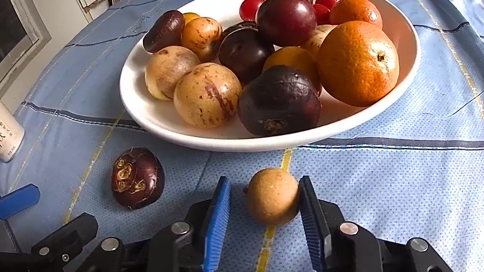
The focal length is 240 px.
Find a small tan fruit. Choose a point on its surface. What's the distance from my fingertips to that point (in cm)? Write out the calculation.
Where the fingertips would meet: at (267, 189), depth ≈ 12.9 cm
Small tan fruit: at (272, 195), depth ≈ 10.5 cm
Ahead = object depth − fingertip depth = 10.5 − 12.9 = -2.4 cm
Right of the fingertips ≈ 0.2 cm
Down from the fingertips ≈ -0.4 cm
Straight-line distance = √(ahead² + right² + down²) = √((-2.4)² + 0.2² + (-0.4)²) = 2.4 cm
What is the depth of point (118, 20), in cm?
40.3
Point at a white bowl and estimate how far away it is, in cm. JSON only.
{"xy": [155, 111], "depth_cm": 15.7}
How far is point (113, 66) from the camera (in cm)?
26.6
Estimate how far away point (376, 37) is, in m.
0.107
